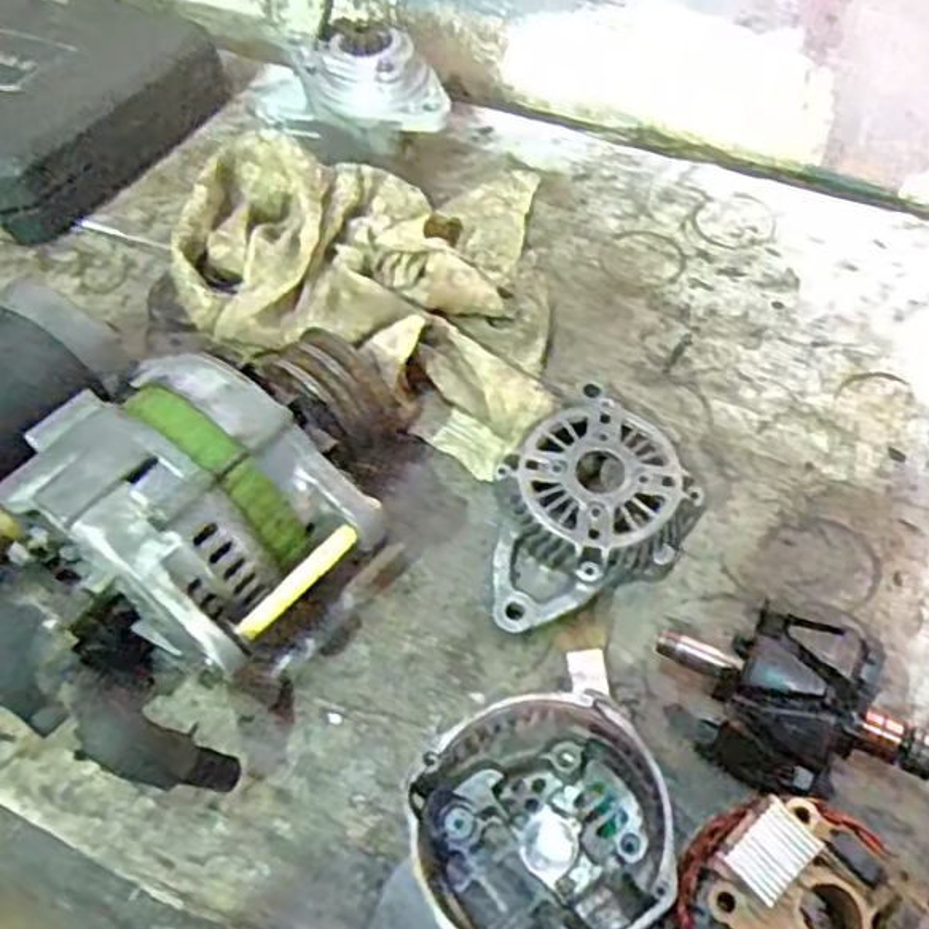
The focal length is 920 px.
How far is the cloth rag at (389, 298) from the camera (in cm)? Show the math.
Endpoints: (178, 303), (550, 305)
Actual size ≈ 27.7 cm
Size in pixels = √((550 - 178)² + (305 - 303)²) = 372 px
Depth = focal length · actual size / size in pixels = 920 · 27.7 / 372 = 68.5 cm
